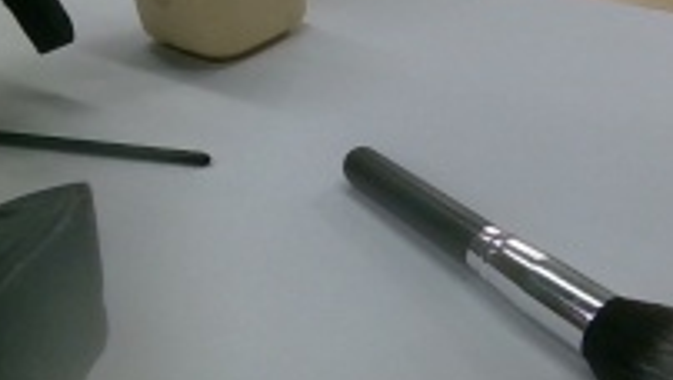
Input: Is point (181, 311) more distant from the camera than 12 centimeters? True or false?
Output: true
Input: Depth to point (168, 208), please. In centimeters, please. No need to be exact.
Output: Around 30 centimeters.
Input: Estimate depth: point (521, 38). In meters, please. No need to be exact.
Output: The depth is 0.41 meters.
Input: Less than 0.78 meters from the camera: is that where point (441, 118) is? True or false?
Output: true
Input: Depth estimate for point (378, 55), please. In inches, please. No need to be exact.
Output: 16 inches, roughly.
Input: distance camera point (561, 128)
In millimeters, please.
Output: Point (561, 128) sits about 320 millimeters away.
